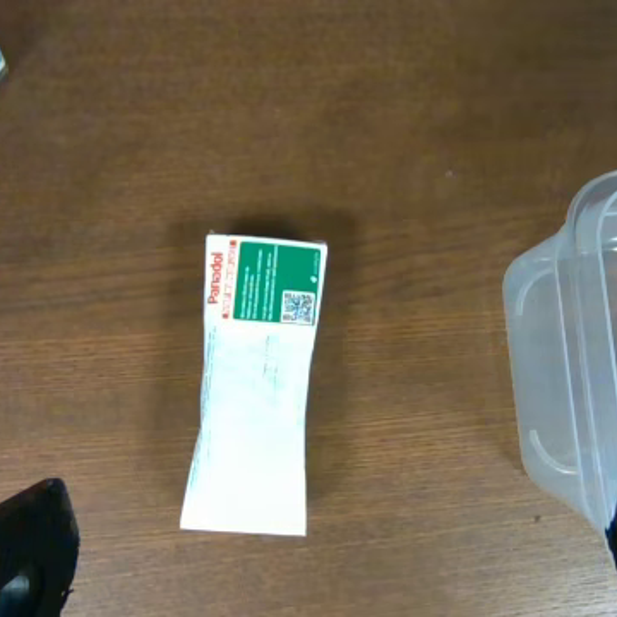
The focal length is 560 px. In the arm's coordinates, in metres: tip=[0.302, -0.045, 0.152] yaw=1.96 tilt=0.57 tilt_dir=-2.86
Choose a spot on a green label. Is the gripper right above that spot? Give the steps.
Green label: at (273, 283)
Where the gripper would land: (323, 423)
Gap right in the image ≈ -0.022 m
Gap up in the image ≈ 0.059 m
Image right, in the arm's axes = (cos(yaw), sin(yaw)) = (cos(1.96), sin(1.96)) = (-0.379, 0.925)
Image up, in the arm's axes = (-sin(yaw), cos(yaw)) = (-0.925, -0.379)
Move = gap right * image right + gap up * image up = -0.022 * (-0.379, 0.925) + 0.059 * (-0.925, -0.379) = (-0.046, -0.043) m
Target = tip + move = (0.302, -0.045) + (-0.046, -0.043) = (0.256, -0.088) m
Length of the move = sqrt((-0.046)^2 + (-0.043)^2) = 0.063 m
Lined up (within 0.02 m)? 0.063 >= 0.02, so no
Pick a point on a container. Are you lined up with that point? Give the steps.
Container: at (537, 309)
Where the gripper would land: (323, 423)
Gap right in the image ≈ 0.102 m
Gap up in the image ≈ 0.054 m
Image right, in the arm's axes = (cos(yaw), sin(yaw)) = (cos(1.96), sin(1.96)) = (-0.379, 0.925)
Image up, in the arm's axes = (-sin(yaw), cos(yaw)) = (-0.925, -0.379)
Move = gap right * image right + gap up * image up = 0.102 * (-0.379, 0.925) + 0.054 * (-0.925, -0.379) = (-0.089, 0.074) m
Target = tip + move = (0.302, -0.045) + (-0.089, 0.074) = (0.213, 0.029) m
Length of the move = sqrt((-0.089)^2 + 0.074^2) = 0.116 m
Lined up (within 0.02 m)? 0.116 >= 0.02, so no
